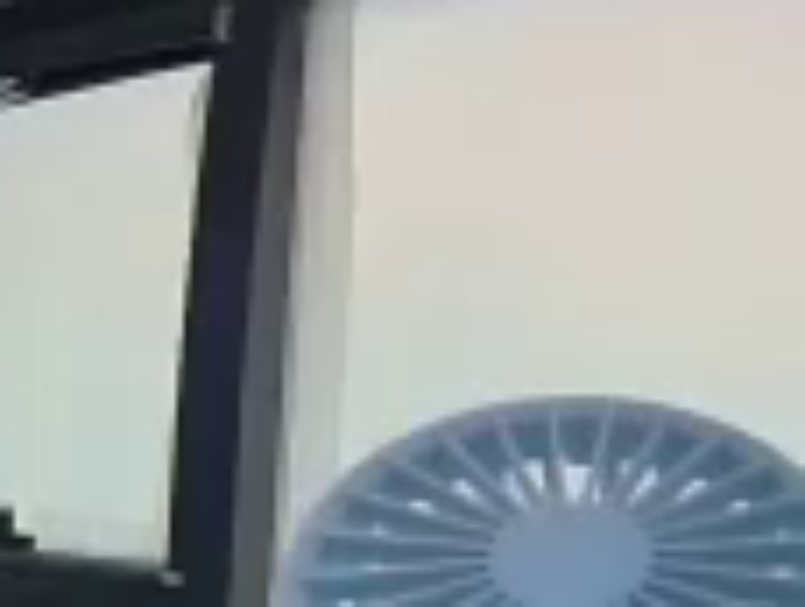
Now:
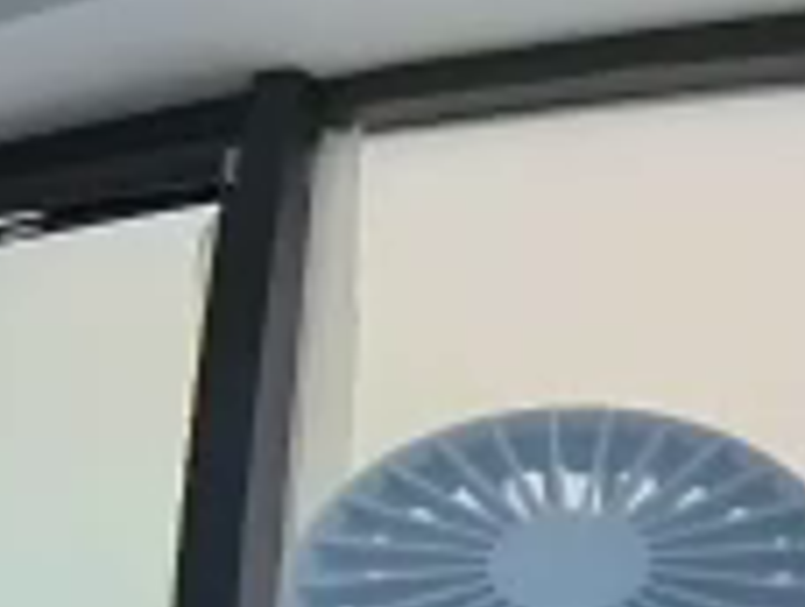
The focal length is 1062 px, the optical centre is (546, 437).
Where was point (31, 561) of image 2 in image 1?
[29, 433]
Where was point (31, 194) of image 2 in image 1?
[19, 58]
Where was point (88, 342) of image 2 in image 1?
[81, 215]
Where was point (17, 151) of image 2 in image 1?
[4, 16]
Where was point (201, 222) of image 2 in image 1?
[194, 83]
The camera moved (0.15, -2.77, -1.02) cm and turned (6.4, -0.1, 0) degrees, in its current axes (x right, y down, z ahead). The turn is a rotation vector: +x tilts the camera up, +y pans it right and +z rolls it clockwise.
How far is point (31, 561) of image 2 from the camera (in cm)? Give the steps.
Match in image 1: (29, 433)
Lens distortion: too large to triangulate
Depth ≈ 152.7 cm
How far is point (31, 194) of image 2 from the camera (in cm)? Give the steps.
Match in image 1: (19, 58)
Lens distortion: too large to triangulate
Depth ≈ 159.9 cm
